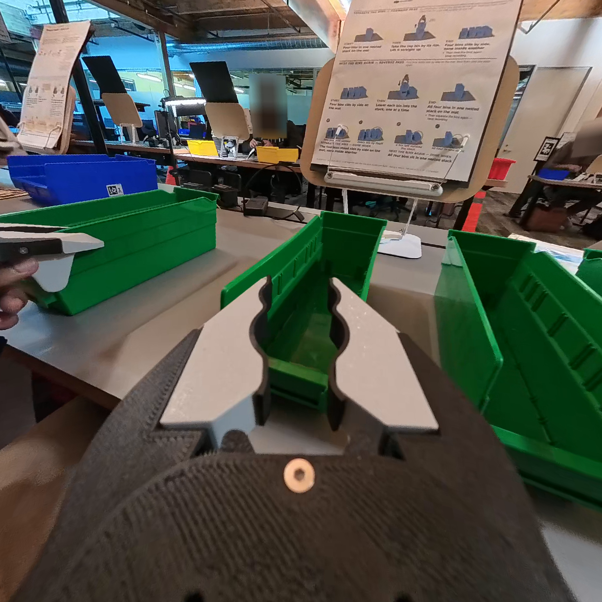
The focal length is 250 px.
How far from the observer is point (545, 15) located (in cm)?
445.2

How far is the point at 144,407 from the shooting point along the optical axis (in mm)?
66

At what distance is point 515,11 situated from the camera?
0.404 meters

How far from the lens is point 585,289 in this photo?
0.225m

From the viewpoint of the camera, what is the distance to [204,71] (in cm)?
166.7

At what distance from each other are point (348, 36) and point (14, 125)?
4679mm

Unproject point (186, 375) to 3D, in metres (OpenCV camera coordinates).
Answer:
(-0.034, 0.022, 0.075)

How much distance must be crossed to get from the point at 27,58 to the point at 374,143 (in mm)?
7305

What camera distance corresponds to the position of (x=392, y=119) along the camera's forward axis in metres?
0.454

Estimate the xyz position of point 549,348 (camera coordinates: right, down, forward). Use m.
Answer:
(0.237, 0.046, 0.241)

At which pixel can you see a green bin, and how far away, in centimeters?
(521, 325), 29.5 centimeters

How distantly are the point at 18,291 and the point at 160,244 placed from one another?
6.70 inches

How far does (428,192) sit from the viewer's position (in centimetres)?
44.2

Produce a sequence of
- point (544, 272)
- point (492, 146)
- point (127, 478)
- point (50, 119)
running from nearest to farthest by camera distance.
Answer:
point (127, 478)
point (544, 272)
point (492, 146)
point (50, 119)

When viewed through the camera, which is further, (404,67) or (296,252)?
(404,67)

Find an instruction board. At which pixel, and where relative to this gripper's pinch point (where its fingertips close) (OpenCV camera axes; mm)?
(407, 97), offset (187, -343, 292)

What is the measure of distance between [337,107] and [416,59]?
148 mm

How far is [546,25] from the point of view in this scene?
460.8 centimetres

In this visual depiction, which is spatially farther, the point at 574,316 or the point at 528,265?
the point at 528,265
